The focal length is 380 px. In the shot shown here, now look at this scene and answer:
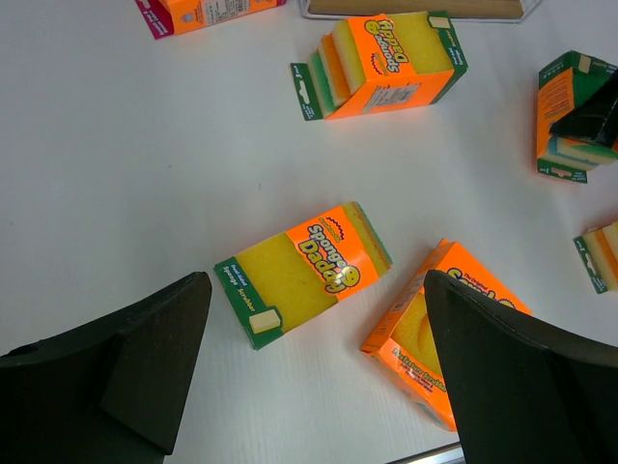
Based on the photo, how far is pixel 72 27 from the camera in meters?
0.363

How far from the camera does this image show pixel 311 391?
0.339 m

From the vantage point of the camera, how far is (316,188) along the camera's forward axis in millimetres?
383

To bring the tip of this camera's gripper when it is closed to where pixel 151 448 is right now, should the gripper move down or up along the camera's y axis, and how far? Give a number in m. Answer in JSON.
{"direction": "down", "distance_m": 0.039}

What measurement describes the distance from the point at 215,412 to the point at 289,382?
67mm

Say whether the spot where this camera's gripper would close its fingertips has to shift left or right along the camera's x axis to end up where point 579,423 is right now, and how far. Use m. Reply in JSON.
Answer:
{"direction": "right", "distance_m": 0.042}

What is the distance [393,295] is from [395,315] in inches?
1.40

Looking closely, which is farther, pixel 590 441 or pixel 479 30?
pixel 479 30

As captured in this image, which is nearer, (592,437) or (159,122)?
(592,437)

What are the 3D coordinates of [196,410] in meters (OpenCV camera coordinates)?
(-0.099, 0.150, 0.315)

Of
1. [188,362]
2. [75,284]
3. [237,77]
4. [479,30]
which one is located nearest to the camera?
[188,362]

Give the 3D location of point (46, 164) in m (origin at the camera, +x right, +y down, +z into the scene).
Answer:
(-0.238, -0.060, 0.332)

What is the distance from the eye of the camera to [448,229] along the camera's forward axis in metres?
0.406

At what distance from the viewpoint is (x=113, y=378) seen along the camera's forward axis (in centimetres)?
8.3

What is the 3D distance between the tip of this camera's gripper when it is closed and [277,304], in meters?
0.142

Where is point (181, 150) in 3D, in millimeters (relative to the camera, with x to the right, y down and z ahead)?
(-128, -79, 361)

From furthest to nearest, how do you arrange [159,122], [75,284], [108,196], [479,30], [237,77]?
[479,30], [237,77], [159,122], [108,196], [75,284]

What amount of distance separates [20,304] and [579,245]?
22.46 inches

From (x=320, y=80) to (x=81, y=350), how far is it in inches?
14.63

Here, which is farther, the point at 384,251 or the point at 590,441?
the point at 384,251

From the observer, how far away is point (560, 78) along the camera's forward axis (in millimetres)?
429

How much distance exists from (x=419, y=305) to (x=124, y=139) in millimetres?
314

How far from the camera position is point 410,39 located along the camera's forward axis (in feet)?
1.206

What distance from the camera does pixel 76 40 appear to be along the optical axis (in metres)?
0.362

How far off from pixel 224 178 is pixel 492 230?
295 mm

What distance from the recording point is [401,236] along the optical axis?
15.43 inches

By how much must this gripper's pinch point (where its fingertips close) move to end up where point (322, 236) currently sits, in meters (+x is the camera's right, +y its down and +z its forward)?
(0.005, -0.016, 0.152)
